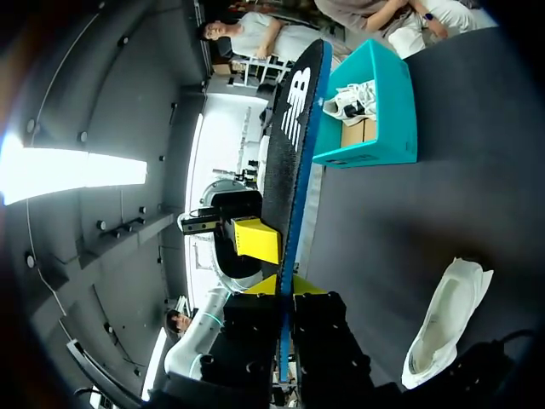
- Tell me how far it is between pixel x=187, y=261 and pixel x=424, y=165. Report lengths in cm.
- ~536.8 cm
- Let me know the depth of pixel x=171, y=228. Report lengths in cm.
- ~414.9 cm
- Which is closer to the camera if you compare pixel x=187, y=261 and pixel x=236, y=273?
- pixel x=236, y=273
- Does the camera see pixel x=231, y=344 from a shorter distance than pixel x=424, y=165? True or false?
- true
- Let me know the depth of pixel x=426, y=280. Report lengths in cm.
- ~26.1 cm
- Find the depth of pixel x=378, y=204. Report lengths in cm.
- ~44.2 cm
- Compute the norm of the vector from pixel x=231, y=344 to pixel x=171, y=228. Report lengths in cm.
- ~515.3 cm
